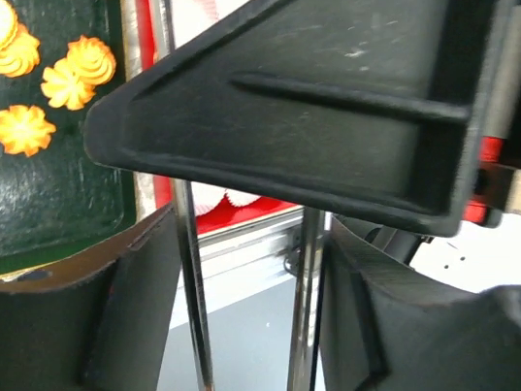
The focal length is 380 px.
Suppose the image were accidentally flipped left-to-right. On which side of centre would the dark green tray seen at (45, 206) then be, right or left? Answer: right
Is the dark green tray seen at (45, 206) most distant from the right or left edge of the photo? Answer: right
